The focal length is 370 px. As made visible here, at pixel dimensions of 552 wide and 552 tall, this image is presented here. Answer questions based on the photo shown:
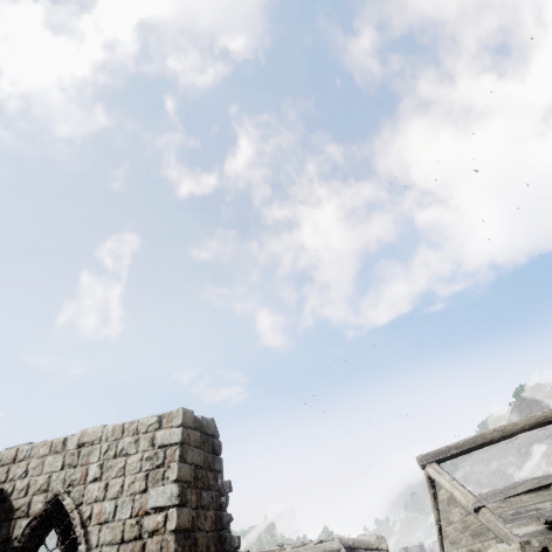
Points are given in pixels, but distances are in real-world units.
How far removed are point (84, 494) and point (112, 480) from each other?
70cm

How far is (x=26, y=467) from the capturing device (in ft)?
32.2

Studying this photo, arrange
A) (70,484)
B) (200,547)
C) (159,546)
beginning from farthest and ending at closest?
(70,484), (200,547), (159,546)

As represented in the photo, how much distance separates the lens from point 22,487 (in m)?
9.56

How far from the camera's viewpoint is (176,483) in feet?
27.4

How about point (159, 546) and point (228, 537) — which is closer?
point (159, 546)

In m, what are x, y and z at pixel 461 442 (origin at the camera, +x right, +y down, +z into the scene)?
(6.33, 5.71, 12.35)

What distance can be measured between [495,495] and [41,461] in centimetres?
1133

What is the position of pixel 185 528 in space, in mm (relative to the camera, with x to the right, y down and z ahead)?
(-1825, 5276, 8082)

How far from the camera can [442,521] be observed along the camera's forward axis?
41.3 ft

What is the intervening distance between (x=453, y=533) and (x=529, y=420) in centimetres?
445

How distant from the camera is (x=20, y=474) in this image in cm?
976

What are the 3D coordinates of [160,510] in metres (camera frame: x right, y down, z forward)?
(-2.35, 4.94, 8.17)

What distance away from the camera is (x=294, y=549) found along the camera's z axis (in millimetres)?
16735

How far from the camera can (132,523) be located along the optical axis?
8226 millimetres

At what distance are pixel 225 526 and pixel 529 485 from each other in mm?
7721

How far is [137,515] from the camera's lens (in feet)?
27.2

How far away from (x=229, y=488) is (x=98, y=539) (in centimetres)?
601

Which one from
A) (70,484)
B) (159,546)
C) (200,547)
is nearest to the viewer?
(159,546)

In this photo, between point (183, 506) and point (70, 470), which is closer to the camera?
point (183, 506)

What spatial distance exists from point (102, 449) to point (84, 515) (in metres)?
1.30

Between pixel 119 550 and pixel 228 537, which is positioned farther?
pixel 228 537

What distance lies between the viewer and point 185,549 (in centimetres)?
800
